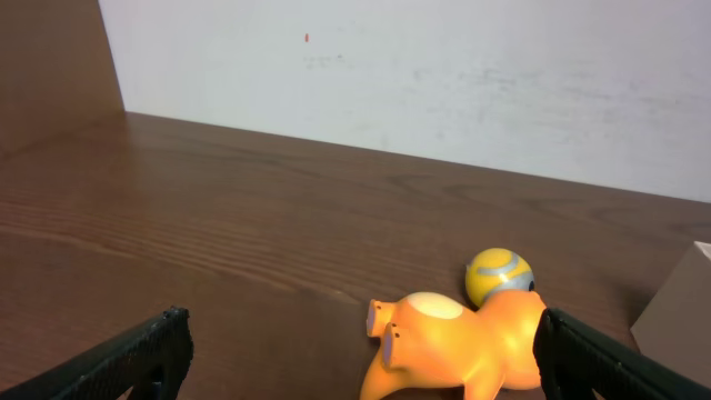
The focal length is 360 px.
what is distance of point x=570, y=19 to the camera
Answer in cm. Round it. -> 47 cm
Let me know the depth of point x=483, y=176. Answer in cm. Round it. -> 58 cm
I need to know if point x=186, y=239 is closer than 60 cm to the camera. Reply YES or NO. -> YES
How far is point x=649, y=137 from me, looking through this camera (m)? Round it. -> 0.53 m
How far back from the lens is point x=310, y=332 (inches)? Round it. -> 12 in
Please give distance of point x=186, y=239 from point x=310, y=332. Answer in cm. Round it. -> 18 cm
